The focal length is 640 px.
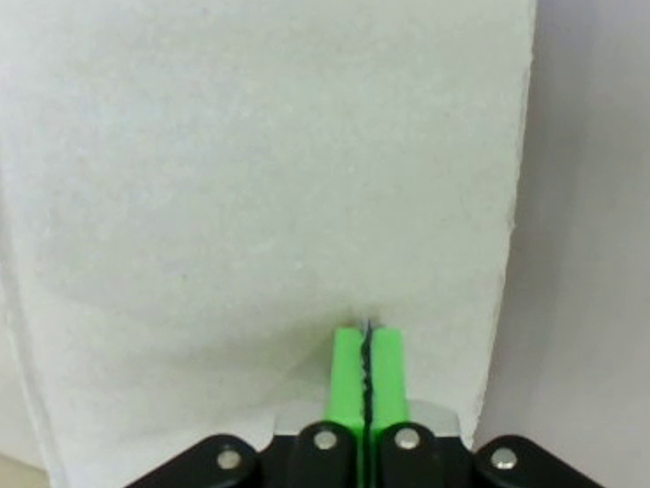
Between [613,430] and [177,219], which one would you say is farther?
[613,430]

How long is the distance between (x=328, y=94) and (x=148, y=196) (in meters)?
0.039

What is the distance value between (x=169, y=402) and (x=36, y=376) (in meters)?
0.032

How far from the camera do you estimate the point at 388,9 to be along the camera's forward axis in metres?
0.108

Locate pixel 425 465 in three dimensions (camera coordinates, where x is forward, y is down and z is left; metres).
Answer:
(0.095, 0.035, -0.016)

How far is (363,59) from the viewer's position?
11.1cm

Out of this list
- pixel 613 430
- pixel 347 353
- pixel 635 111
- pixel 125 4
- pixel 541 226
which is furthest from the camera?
pixel 613 430

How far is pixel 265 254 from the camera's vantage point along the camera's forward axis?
0.125 meters

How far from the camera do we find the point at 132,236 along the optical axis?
11.8 cm

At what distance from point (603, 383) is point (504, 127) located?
0.142 meters

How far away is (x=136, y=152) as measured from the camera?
0.112m

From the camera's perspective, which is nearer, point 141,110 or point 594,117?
point 141,110

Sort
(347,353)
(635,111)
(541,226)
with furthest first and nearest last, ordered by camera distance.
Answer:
(541,226)
(635,111)
(347,353)

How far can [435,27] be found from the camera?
4.32 inches

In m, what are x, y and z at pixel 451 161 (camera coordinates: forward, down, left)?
(0.121, -0.016, -0.025)

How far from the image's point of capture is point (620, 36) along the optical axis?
0.169 meters

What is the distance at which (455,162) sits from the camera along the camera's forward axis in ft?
0.399

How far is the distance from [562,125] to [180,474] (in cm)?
15.1

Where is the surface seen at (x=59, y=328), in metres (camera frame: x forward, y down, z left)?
(0.126, 0.019, 0.057)

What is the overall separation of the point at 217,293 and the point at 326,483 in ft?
0.160

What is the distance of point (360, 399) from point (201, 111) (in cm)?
6.0

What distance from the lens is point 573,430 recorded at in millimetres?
228

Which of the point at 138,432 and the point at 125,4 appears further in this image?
the point at 138,432
